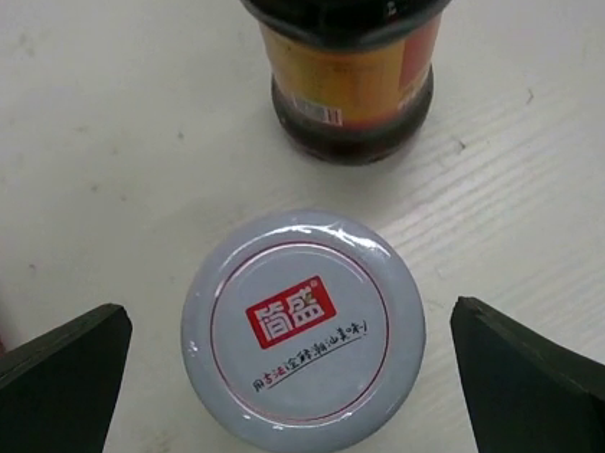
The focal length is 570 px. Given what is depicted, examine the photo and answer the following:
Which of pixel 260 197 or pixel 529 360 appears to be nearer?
pixel 529 360

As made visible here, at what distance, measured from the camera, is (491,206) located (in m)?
0.238

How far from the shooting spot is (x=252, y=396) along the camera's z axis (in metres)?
0.139

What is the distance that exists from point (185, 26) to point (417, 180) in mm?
132

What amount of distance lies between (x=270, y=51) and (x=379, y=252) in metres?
0.075

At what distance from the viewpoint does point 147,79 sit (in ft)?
0.874

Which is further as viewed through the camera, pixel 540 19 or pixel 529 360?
pixel 540 19

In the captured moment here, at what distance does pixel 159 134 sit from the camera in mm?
260

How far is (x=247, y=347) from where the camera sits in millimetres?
141

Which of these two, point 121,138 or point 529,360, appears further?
point 121,138

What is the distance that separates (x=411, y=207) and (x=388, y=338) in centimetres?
11.1

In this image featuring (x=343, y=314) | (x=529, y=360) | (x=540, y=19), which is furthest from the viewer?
(x=540, y=19)

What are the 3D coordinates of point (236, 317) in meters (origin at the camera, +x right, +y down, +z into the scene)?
(-0.016, 0.023, 0.143)

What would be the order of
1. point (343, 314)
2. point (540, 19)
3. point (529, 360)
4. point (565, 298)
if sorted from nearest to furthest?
point (529, 360) → point (343, 314) → point (565, 298) → point (540, 19)

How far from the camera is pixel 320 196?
9.67 inches

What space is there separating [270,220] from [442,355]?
0.378ft

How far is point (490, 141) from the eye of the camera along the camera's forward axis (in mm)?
244

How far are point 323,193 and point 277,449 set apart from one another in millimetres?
129

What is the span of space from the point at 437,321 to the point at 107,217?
0.491ft

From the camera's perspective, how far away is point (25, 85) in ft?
0.893

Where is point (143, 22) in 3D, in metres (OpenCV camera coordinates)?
(-0.076, -0.098, 0.273)

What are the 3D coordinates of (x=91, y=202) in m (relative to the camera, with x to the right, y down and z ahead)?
(-0.095, -0.011, 0.255)

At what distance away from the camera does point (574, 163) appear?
23.8 centimetres
